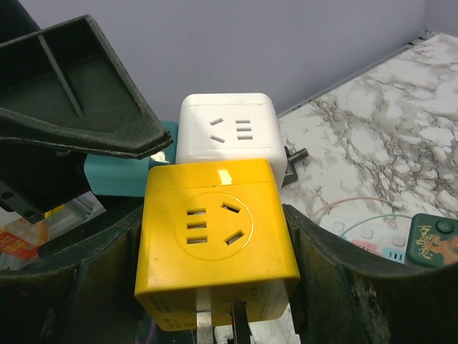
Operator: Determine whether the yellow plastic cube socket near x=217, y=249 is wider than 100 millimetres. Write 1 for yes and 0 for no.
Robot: 0
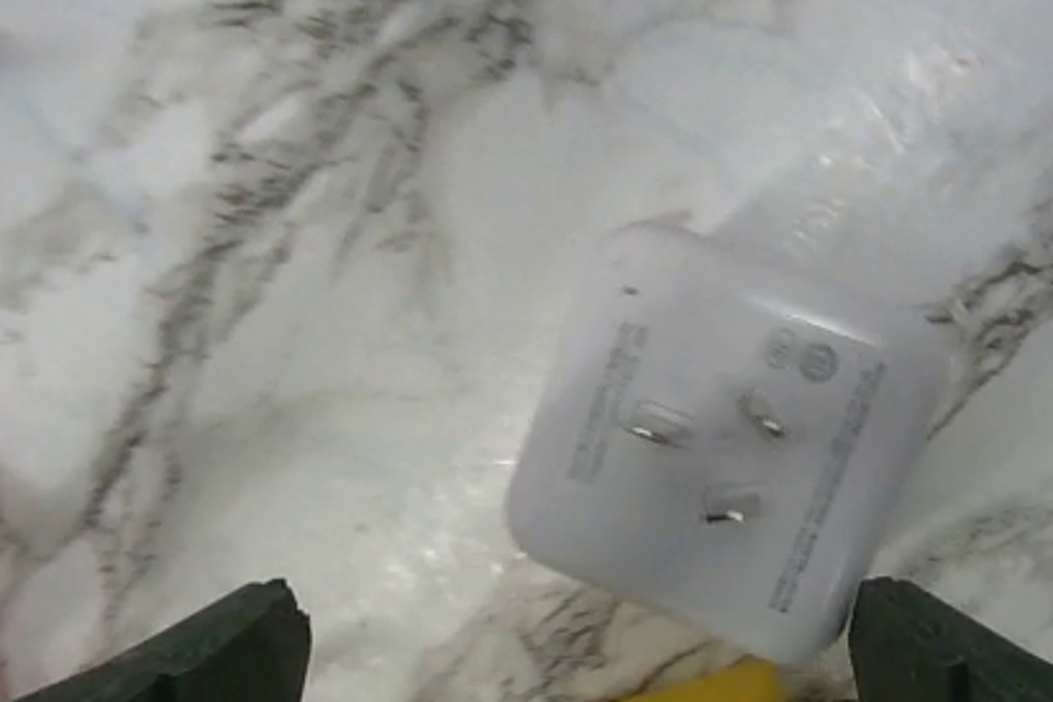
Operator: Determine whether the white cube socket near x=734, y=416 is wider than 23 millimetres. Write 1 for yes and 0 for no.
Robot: 1
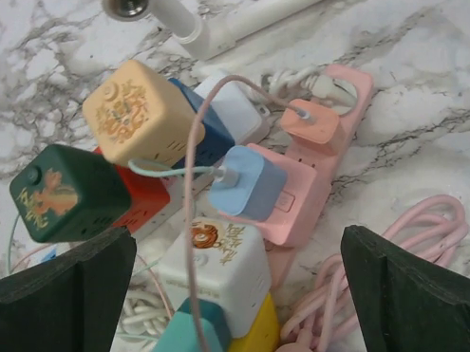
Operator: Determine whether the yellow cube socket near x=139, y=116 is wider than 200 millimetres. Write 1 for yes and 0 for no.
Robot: 0
